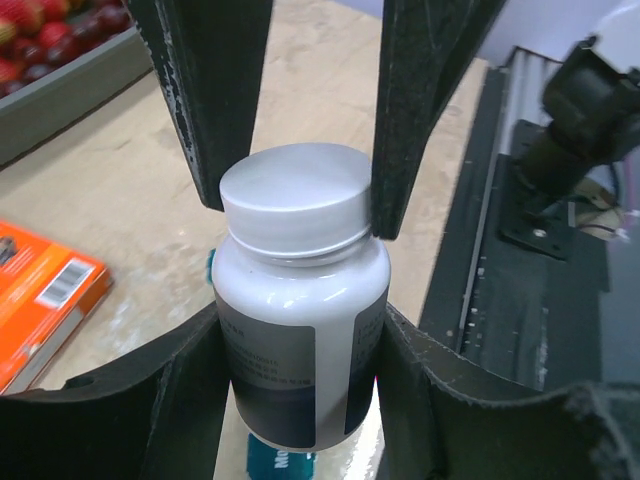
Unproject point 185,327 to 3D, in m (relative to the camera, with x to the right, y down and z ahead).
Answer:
(-0.040, 0.024, 0.109)

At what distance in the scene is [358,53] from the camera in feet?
1.72

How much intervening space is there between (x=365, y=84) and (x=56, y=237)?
37.3 centimetres

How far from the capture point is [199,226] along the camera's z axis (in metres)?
0.33

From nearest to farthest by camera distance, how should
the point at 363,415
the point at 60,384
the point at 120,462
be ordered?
the point at 120,462 < the point at 363,415 < the point at 60,384

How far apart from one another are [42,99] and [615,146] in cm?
47.4

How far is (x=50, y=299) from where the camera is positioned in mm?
253

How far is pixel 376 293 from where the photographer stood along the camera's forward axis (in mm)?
101

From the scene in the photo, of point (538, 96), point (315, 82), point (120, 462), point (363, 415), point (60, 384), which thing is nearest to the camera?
point (120, 462)

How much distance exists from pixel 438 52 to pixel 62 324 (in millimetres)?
279

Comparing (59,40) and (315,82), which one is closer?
(59,40)

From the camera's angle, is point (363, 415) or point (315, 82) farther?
point (315, 82)

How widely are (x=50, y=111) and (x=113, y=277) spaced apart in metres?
0.16

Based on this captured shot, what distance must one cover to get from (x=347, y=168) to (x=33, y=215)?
1.055 feet

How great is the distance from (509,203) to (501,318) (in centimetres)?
13.3

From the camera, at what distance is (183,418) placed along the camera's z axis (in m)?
0.09

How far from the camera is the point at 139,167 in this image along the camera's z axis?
35.5 cm

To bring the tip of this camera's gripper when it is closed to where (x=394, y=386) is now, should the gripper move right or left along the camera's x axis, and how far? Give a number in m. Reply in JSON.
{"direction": "right", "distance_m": 0.026}

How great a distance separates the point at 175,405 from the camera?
0.278 feet

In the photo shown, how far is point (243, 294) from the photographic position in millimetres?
94

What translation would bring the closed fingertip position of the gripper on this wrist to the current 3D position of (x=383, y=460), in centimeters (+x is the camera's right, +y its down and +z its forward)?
(4.6, 12.0, 10.9)

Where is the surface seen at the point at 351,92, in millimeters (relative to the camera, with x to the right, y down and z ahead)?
(30, -183, 473)

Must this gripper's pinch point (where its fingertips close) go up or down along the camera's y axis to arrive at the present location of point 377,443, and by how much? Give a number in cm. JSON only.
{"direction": "down", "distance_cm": 11.1}

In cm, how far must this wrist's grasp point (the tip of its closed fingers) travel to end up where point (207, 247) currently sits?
19.7

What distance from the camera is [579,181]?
384 mm

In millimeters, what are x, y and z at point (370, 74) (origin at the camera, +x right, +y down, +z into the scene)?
(57, -217, 501)

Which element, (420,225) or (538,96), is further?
(538,96)
